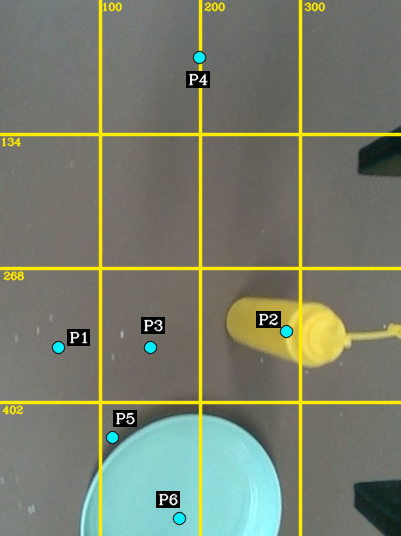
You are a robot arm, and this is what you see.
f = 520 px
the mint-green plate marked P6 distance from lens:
50 centimetres
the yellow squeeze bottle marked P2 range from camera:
40 centimetres
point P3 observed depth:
49 centimetres
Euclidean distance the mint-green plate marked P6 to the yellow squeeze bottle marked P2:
24 centimetres
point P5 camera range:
48 centimetres
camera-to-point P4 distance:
51 centimetres
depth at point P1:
47 centimetres
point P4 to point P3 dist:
28 centimetres
